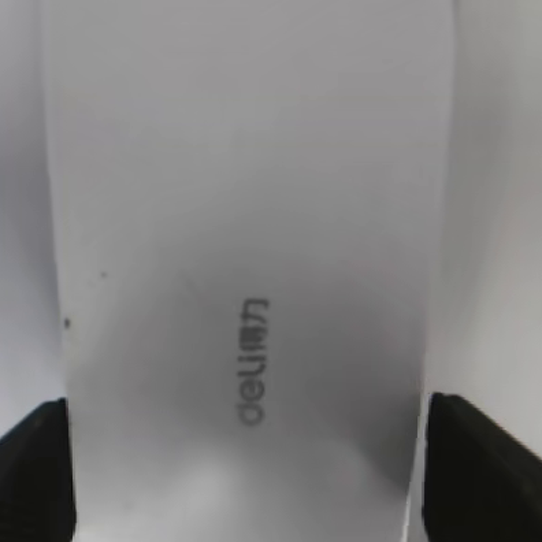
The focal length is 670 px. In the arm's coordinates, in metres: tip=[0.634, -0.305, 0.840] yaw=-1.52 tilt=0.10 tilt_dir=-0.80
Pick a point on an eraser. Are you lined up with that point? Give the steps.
Eraser: pixel (248, 247)
Where the gripper would land: (251, 444)
Gap right in the image ~ 0.000 m
Gap up in the image ~ 0.039 m
Image right, in the arm's axes = (cos(yaw), sin(yaw)) = (cos(-1.52), sin(-1.52)) = (0.051, -0.999)
Image up, in the arm's axes = (-sin(yaw), cos(yaw)) = (0.999, 0.051)
Move = gap right * image right + gap up * image up = 0.000 * (0.051, -0.999) + 0.039 * (0.999, 0.051) = (0.039, 0.002) m
Target = tip + move = (0.634, -0.305) + (0.039, 0.002) = (0.673, -0.303) m
Length of the move = sqrt(0.039**2 + 0.002**2) = 0.039 m
Lined up (within 0.02 m)? 0.039 >= 0.02, so no
